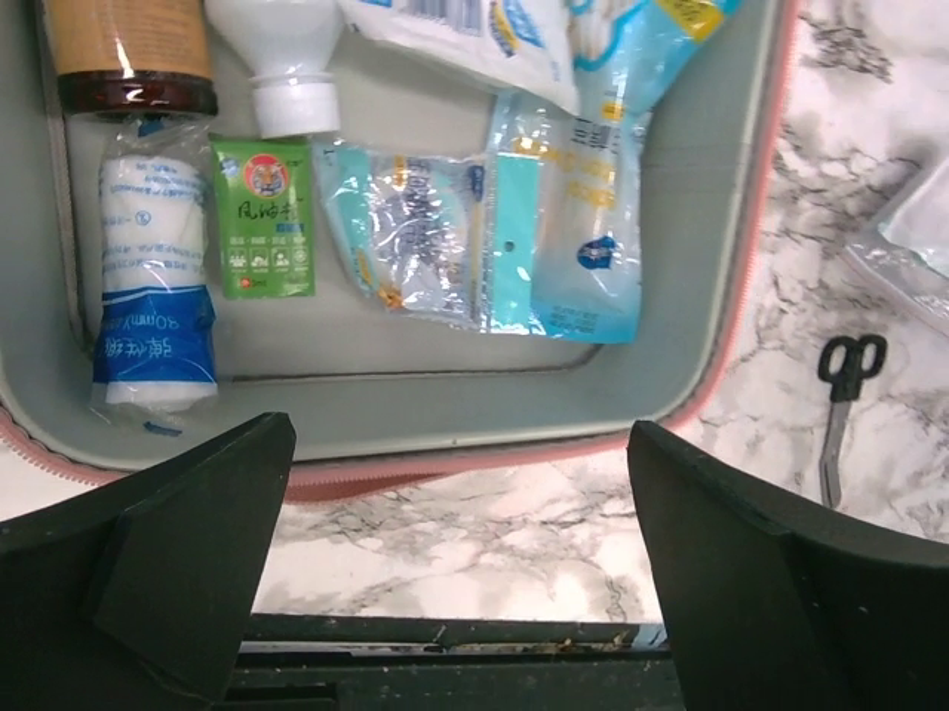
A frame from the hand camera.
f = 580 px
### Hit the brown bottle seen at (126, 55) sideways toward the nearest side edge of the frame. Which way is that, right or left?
Left.

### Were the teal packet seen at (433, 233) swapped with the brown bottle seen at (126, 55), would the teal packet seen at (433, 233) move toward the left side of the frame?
Yes.

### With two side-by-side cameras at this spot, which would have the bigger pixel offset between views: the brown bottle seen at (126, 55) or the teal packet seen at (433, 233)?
The brown bottle.

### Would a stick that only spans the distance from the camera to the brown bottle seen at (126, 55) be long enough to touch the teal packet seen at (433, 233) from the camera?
No.

